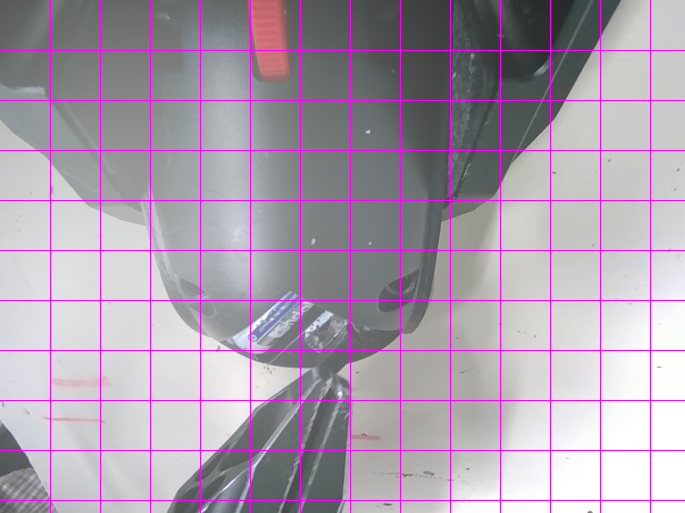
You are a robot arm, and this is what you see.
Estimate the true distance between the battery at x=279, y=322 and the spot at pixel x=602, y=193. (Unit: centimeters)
~8.0 cm
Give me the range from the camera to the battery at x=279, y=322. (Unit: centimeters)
~8.7 cm
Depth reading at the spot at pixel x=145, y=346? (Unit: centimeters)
~13.3 cm
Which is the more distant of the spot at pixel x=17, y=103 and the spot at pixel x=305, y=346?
The spot at pixel x=305, y=346
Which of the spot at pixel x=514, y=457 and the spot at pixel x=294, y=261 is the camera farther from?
The spot at pixel x=514, y=457
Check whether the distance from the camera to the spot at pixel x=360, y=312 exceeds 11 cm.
No
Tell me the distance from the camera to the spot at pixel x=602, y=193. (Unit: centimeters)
~9.8 cm
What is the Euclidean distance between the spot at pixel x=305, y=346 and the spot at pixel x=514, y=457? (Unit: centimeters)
~10.7 cm
